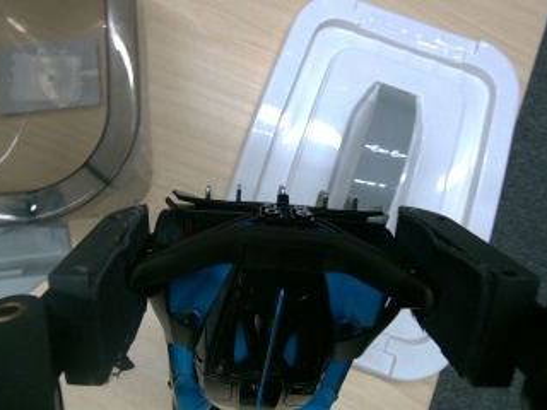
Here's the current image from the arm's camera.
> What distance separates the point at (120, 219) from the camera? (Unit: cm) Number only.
8.6
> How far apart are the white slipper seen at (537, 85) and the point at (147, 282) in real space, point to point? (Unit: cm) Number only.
no white slipper in view
